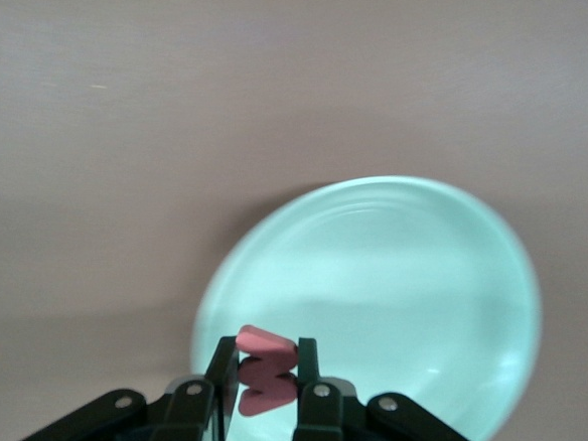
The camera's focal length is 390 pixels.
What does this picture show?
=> A black robot gripper holds a wavy pink object over a round mint-green plate on a plain, pale surface.
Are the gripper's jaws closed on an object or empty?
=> Closed on an object
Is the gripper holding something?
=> Yes, a pink object
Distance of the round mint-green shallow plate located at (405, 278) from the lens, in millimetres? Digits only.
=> 237
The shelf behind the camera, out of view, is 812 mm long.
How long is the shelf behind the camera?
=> 812 mm
